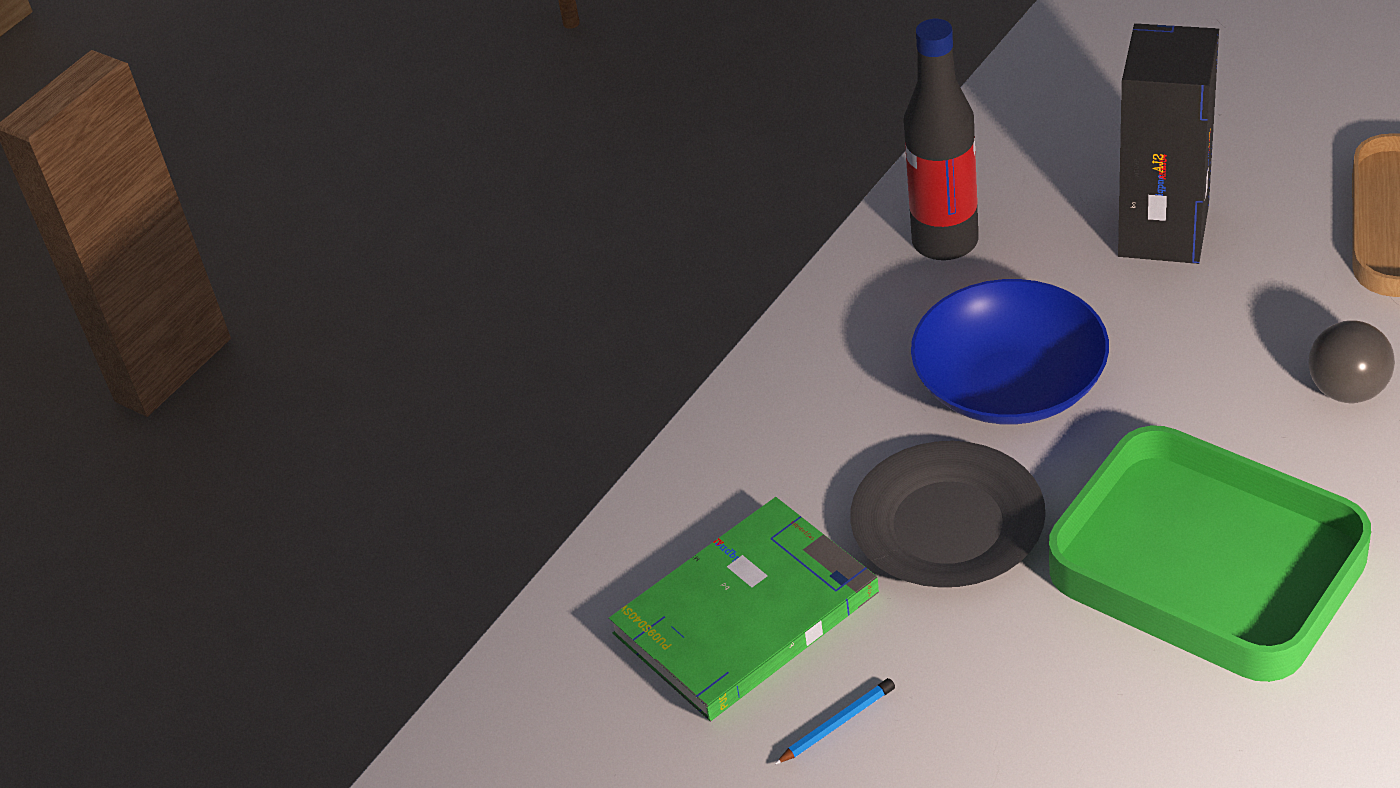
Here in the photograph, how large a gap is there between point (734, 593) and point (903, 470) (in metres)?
0.183

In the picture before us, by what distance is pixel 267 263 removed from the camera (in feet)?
11.026

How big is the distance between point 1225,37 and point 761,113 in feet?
4.552

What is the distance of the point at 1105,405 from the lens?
1.832 meters

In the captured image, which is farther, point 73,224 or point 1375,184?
point 73,224

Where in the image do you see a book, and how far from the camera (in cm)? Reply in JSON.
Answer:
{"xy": [743, 607], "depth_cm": 170.3}

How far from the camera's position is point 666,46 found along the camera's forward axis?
142.65 inches

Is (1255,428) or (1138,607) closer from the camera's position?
(1138,607)

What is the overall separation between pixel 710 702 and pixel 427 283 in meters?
1.737

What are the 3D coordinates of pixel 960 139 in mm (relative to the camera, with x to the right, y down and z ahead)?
(221, -216, 1885)

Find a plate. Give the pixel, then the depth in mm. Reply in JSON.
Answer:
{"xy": [947, 514], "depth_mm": 1765}

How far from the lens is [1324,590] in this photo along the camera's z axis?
65.73 inches

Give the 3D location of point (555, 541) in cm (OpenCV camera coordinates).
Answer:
(-18.9, 19.3, 290.0)

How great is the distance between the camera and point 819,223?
3.275 metres

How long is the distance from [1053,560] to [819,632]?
0.611 ft

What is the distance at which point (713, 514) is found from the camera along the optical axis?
179.9 centimetres

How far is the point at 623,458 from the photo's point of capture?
299.0 centimetres

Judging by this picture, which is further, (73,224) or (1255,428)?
(73,224)

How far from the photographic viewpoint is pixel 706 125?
136.52 inches
